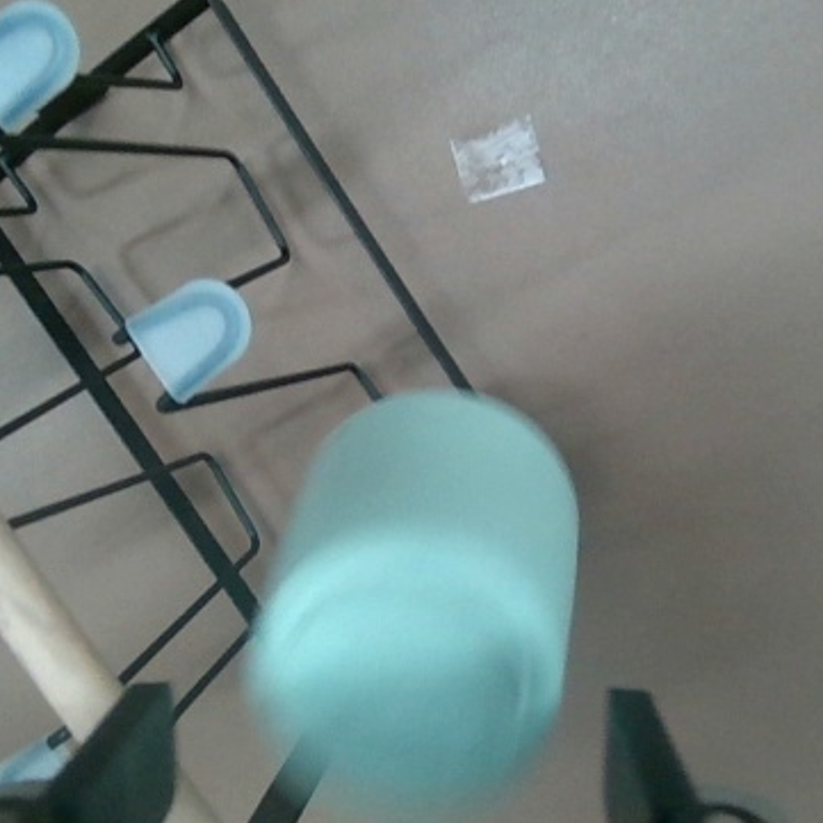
<question>how far from the mint cup at 422,598 are the gripper tips right now
Round it.</question>
<answer>roughly 3 centimetres</answer>
